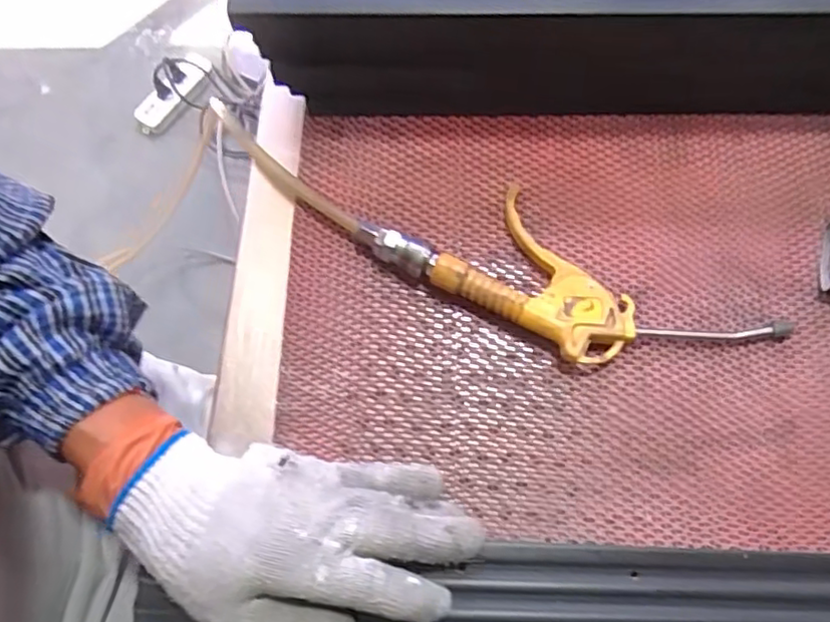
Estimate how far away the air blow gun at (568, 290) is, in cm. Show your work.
Edge pixels: (356, 235), (792, 331)
True size: about 27.6 cm
Apparent size = sqrt((792 - 356)^2 + (331 - 235)^2) = 446 px
Focal length: about 640 px
Distance = focal length * true size / apparent size = 640 * 27.6 / 446 = 39.6 cm
